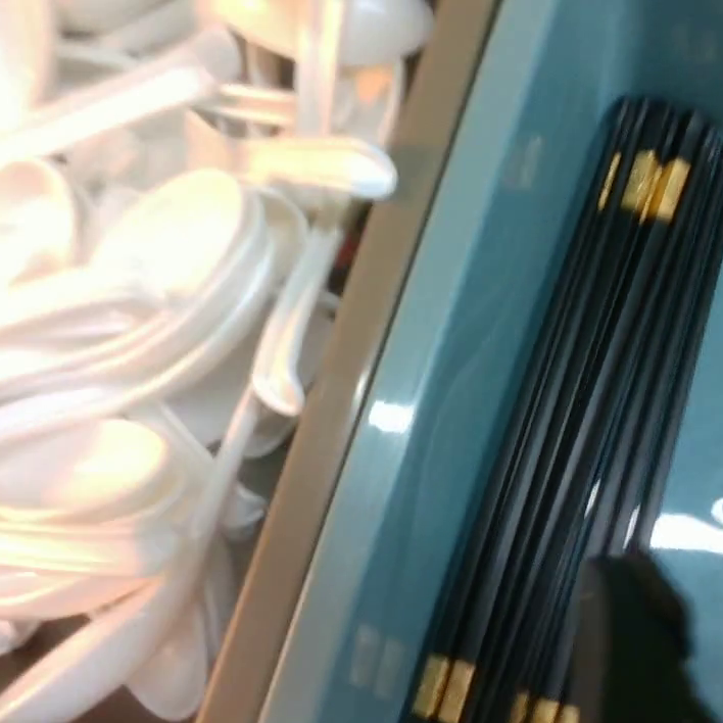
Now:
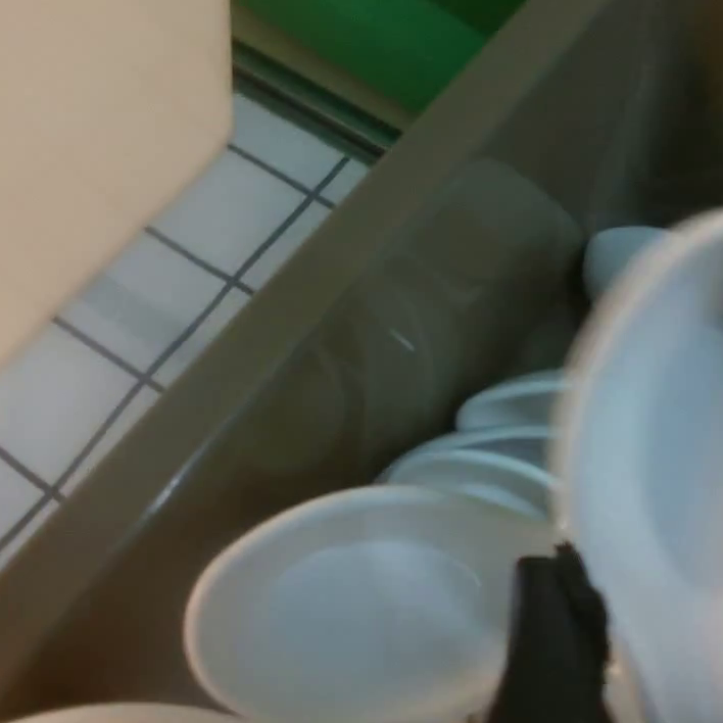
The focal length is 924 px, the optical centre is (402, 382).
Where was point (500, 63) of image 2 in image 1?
out of view
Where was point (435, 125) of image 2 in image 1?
out of view
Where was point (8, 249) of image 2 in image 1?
out of view
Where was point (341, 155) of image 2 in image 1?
out of view
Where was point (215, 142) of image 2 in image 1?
out of view
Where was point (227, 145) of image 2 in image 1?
out of view
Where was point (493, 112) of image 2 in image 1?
out of view
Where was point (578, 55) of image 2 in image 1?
out of view
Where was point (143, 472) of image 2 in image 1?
out of view
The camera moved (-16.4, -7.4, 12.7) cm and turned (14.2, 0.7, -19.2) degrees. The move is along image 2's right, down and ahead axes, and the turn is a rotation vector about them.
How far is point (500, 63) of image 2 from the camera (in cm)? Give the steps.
In image 1: out of view, so can't triangulate
Depth by eye ≈ 18.7 cm
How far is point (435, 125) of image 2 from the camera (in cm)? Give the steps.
In image 1: out of view, so can't triangulate
Depth by eye ≈ 18.2 cm
